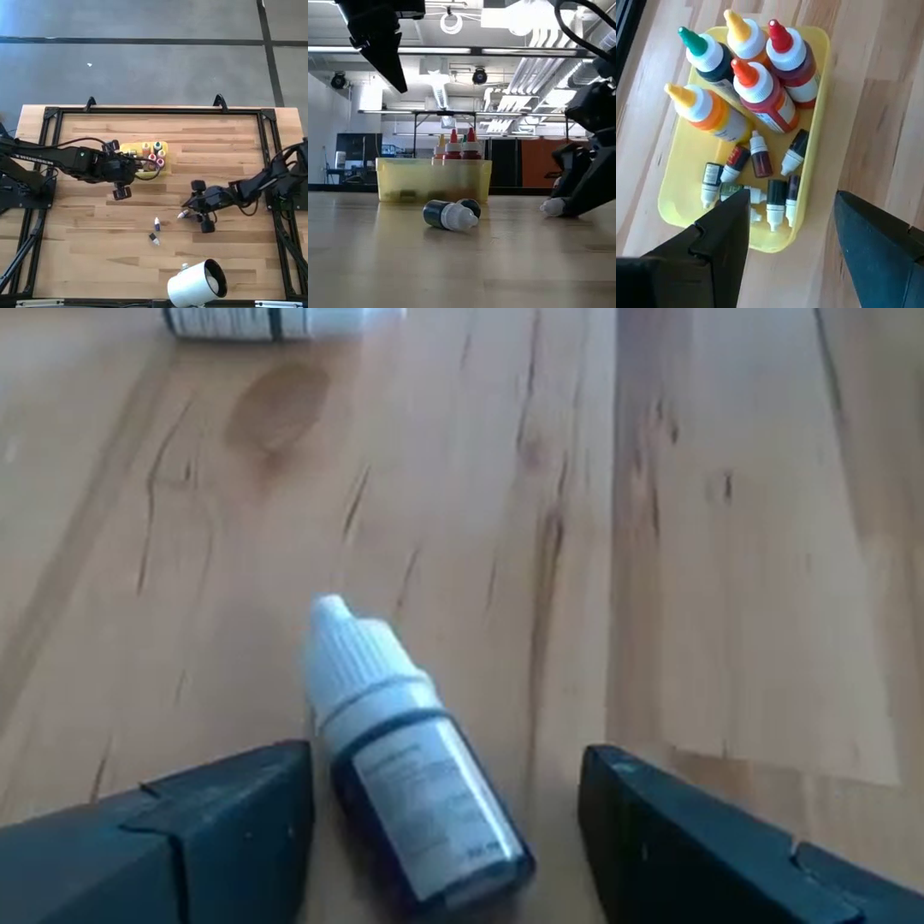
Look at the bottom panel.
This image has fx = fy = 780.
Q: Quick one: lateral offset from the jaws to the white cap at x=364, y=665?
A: Left by 0.5 inches
